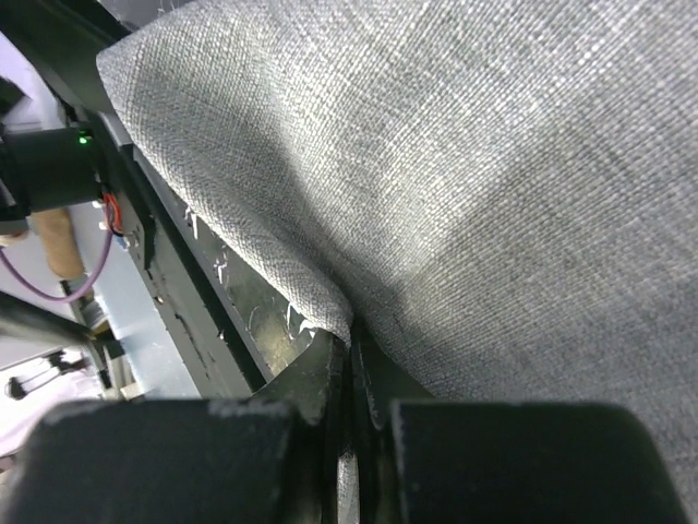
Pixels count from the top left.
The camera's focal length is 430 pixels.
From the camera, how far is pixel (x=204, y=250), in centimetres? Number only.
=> 25.8
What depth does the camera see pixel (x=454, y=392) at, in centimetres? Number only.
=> 11.9
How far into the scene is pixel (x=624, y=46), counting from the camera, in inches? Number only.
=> 2.6
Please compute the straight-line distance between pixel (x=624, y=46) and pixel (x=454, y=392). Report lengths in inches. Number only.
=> 3.5
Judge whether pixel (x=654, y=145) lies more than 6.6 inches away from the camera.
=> No.
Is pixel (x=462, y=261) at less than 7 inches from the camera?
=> Yes.
